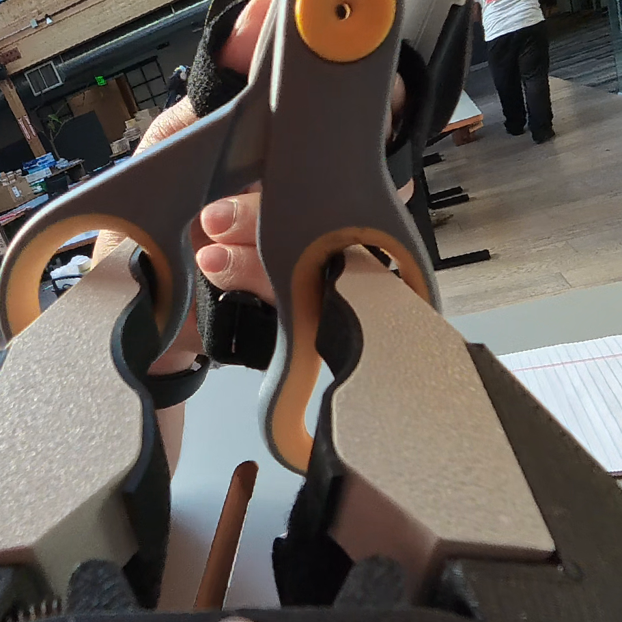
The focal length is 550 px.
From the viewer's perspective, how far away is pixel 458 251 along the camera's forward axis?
3.17 metres

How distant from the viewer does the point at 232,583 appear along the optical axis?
0.33m

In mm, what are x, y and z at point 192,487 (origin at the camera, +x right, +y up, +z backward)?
(-95, -132, -419)

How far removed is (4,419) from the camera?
7.5 centimetres

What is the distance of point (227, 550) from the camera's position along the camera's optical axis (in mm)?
357

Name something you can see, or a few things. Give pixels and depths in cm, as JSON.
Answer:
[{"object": "person", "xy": [513, 41], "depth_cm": 414.2}]

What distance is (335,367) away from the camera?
11.0cm

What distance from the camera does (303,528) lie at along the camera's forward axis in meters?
0.31

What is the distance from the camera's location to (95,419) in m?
0.08

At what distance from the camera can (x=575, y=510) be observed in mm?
73
